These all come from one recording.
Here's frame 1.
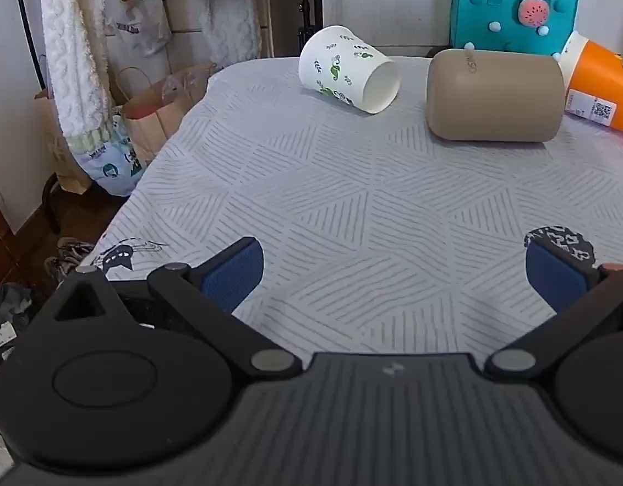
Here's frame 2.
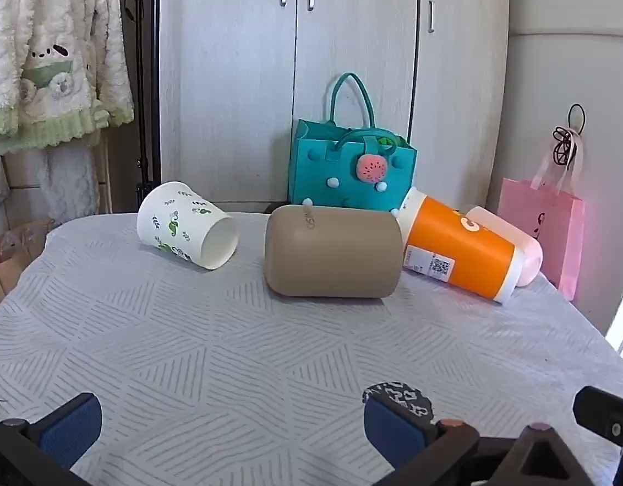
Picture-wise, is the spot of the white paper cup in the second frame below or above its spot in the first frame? Below.
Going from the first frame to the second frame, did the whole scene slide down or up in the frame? Down.
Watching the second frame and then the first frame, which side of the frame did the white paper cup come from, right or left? Left.
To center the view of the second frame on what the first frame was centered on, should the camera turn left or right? Left.
